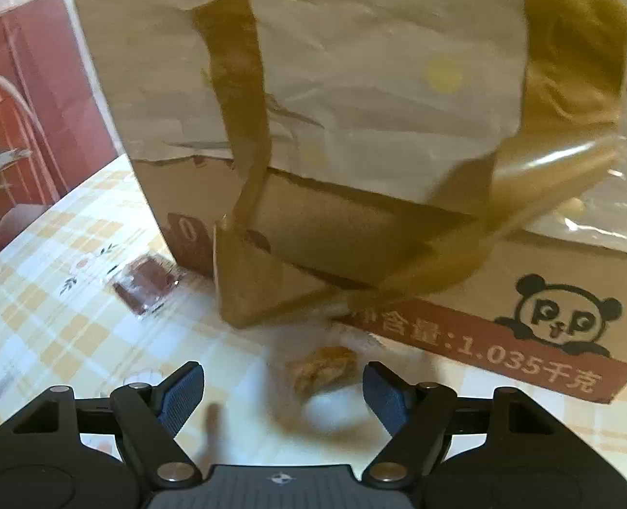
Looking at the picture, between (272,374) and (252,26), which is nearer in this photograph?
(252,26)

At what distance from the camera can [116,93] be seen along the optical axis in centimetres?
15.8

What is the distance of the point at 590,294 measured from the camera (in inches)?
3.95

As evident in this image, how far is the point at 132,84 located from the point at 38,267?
0.253 meters

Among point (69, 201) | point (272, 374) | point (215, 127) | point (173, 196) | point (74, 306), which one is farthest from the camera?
point (69, 201)

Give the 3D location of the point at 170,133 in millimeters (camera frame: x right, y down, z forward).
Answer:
(-67, -59, 156)

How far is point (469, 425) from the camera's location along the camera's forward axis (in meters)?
0.080

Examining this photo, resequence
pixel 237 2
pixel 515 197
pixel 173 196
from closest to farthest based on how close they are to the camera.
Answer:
pixel 515 197 < pixel 237 2 < pixel 173 196

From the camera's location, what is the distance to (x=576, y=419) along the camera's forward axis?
4.80 inches

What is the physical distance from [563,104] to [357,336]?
0.469ft

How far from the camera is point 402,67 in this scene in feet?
0.294

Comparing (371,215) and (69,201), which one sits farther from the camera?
(69,201)

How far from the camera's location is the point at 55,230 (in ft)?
1.126

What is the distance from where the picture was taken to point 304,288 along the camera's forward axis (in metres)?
0.104

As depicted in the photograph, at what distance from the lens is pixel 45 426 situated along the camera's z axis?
0.062m

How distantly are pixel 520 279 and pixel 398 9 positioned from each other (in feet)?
0.317

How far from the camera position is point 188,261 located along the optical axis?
23.2 centimetres

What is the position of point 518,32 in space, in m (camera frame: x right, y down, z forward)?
(0.053, -0.057, 0.068)

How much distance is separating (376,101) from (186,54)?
79mm

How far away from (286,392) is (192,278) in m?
0.111

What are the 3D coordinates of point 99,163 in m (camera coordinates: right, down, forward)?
(-0.344, -0.156, 0.505)

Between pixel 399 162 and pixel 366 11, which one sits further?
pixel 399 162
